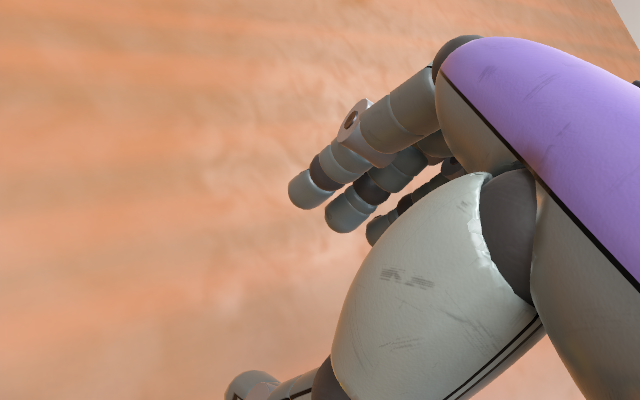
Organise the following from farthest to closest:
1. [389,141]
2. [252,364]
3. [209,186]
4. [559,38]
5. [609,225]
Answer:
1. [559,38]
2. [209,186]
3. [252,364]
4. [389,141]
5. [609,225]

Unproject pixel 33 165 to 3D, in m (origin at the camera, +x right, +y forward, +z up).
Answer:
(-0.140, 0.270, 0.017)

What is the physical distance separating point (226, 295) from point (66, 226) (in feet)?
0.293

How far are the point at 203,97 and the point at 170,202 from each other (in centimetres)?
8.0

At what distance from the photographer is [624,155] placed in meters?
0.070

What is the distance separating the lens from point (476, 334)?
0.269 ft

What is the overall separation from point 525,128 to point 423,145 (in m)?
0.087

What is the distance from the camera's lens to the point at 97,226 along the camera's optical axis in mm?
276

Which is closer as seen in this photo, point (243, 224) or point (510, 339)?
point (510, 339)

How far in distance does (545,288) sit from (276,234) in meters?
0.274

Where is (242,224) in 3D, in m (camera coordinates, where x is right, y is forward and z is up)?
(-0.046, 0.328, -0.015)

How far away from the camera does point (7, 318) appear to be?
237mm

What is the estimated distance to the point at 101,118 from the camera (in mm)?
302

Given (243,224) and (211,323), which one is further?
(243,224)

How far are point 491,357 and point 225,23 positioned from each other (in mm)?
351

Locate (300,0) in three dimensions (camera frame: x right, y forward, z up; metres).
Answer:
(-0.016, 0.450, 0.163)

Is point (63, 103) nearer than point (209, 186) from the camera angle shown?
Yes

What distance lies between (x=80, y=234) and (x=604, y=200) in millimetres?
254

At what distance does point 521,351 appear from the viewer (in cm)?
8.6

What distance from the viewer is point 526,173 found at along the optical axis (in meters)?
0.083

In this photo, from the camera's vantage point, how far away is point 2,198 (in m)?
0.256

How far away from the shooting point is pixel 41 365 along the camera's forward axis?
0.238m

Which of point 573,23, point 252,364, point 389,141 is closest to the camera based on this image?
point 389,141
